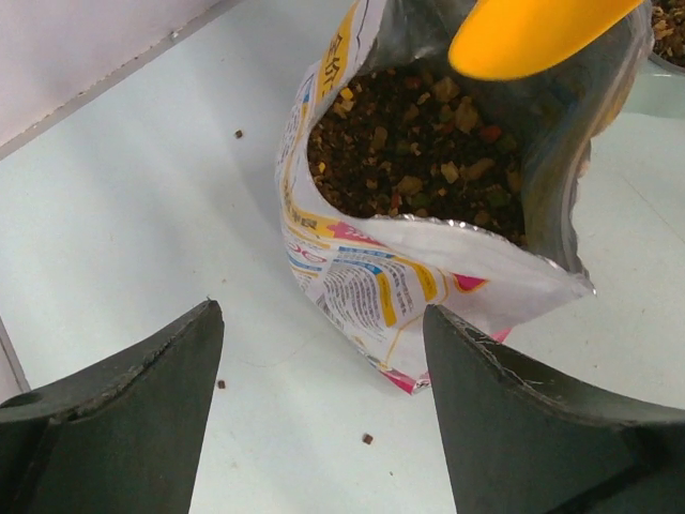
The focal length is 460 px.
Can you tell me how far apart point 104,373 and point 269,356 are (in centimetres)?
40.7

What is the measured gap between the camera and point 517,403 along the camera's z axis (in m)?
0.078

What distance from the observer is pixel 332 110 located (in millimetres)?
372

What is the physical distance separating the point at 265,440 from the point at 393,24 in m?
0.398

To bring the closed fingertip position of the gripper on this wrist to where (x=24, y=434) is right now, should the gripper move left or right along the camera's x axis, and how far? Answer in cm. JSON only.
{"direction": "left", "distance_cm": 2.9}

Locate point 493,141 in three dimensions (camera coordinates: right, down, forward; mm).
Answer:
(125, -95, 384)

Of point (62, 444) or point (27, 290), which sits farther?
point (27, 290)

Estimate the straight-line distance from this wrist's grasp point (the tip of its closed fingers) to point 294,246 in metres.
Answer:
0.167

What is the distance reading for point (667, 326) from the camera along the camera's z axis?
1.474 ft

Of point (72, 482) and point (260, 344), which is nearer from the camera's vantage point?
point (72, 482)

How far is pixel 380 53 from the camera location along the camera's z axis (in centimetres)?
28.3

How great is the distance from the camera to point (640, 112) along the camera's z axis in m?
0.484

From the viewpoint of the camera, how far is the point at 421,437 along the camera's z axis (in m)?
0.456

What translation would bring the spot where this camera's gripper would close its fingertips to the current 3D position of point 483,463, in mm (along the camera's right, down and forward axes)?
(37, 25, -53)

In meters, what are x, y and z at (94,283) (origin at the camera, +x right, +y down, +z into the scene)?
(-0.288, 0.030, 0.520)

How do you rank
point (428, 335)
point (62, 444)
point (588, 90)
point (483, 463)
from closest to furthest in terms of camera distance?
point (62, 444), point (483, 463), point (428, 335), point (588, 90)

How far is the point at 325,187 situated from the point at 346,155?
0.106 ft

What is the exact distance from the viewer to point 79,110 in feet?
1.838

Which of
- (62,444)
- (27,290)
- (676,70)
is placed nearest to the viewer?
(62,444)

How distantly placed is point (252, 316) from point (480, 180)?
0.271 meters

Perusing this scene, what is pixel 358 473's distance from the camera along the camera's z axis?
0.456 metres

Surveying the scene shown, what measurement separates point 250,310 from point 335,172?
0.614 ft

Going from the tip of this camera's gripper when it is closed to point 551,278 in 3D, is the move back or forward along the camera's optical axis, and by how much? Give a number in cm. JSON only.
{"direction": "forward", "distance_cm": 5.2}

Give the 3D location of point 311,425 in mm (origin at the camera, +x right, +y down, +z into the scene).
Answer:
(-32, 172, 468)

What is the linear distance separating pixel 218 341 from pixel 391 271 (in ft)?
0.559

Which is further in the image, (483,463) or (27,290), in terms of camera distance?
(27,290)

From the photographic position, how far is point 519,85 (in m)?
0.331
